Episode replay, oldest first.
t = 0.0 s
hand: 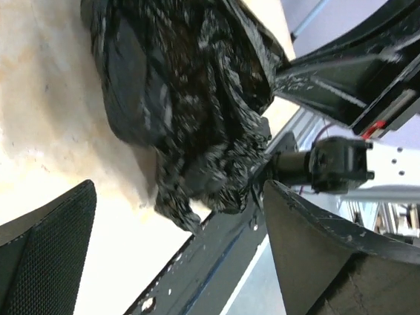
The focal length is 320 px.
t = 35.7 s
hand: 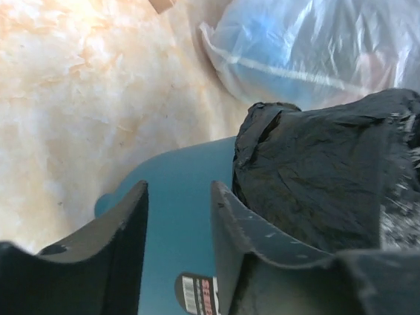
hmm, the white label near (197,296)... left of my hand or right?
right
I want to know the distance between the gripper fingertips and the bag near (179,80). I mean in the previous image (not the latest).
114 mm
